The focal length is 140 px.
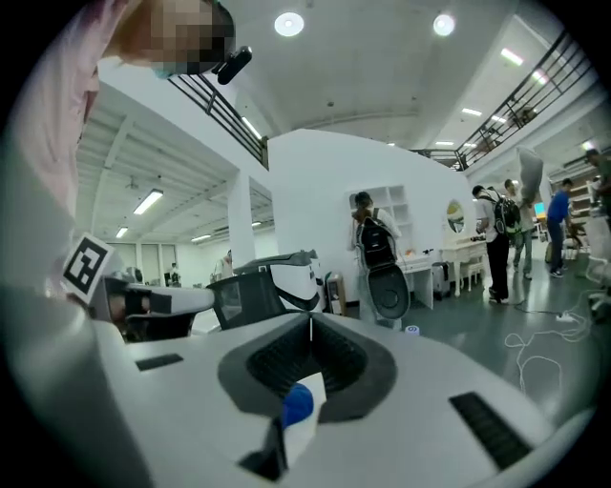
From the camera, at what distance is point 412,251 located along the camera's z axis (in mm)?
1982

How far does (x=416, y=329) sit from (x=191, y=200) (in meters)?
3.781

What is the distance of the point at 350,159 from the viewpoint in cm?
231.1

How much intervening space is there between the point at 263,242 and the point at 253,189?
2.598 metres

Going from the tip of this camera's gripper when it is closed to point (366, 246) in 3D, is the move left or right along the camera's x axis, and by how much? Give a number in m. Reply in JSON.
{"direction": "right", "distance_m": 0.478}

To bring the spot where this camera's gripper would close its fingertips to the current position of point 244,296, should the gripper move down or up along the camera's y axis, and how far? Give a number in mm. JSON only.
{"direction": "down", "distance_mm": 308}

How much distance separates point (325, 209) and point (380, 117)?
5434mm

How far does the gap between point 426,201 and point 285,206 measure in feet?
8.128

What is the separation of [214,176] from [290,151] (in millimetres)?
1522

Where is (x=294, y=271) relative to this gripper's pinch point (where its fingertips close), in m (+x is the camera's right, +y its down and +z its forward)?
(-0.127, 0.181, 1.013)

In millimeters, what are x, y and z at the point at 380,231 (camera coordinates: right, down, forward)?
(587, -90, 1151)

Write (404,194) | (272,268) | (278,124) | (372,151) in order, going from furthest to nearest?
1. (278,124)
2. (372,151)
3. (404,194)
4. (272,268)

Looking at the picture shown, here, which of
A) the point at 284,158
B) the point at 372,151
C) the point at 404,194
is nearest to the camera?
the point at 404,194

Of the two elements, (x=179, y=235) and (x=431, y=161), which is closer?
(x=431, y=161)

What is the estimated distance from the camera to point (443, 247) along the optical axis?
1.947 meters

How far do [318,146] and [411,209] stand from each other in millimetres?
2041

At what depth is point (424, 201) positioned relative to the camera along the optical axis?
2028 mm

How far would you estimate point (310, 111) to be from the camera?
13.462 ft

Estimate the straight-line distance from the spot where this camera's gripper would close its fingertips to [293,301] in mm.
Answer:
1056

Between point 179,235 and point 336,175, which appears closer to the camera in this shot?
point 336,175

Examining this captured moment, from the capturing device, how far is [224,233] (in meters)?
4.605

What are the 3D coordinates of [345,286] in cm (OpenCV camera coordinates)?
(55.6, 74.1, 228.1)

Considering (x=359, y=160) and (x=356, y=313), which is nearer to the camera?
(x=356, y=313)

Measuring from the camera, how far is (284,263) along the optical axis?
111.7 centimetres

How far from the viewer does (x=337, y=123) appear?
4690 millimetres

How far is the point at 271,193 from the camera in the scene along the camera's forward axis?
263.1 cm

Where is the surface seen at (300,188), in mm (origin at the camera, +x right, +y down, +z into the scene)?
(-202, -967, 2491)
